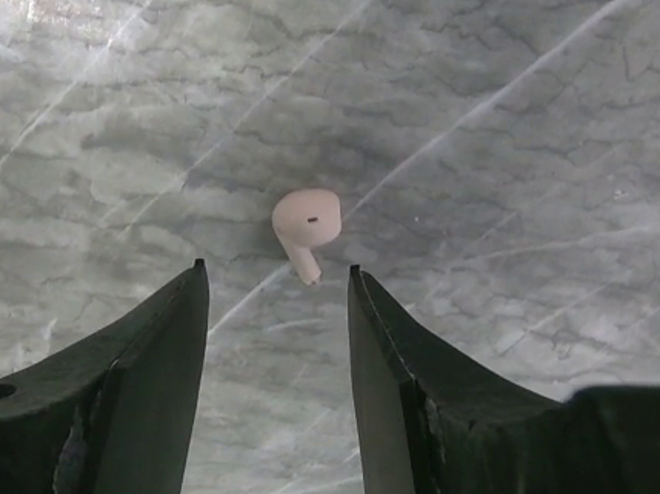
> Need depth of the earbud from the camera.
157 millimeters.
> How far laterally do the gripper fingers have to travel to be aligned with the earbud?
Right 8 millimeters.
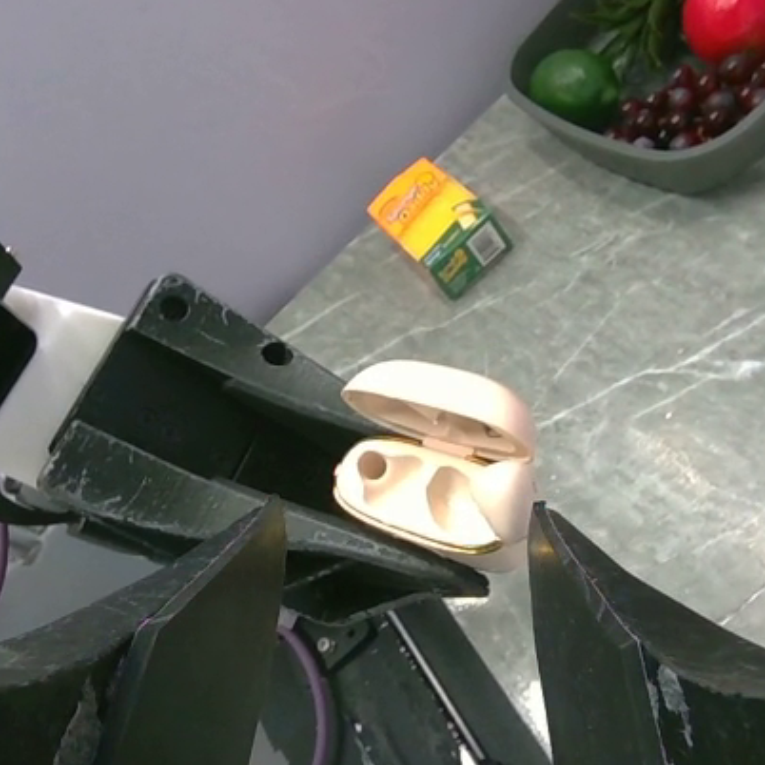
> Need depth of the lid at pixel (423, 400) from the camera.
175 millimeters.
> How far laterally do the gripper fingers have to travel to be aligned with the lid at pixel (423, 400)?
Right 3 millimeters.
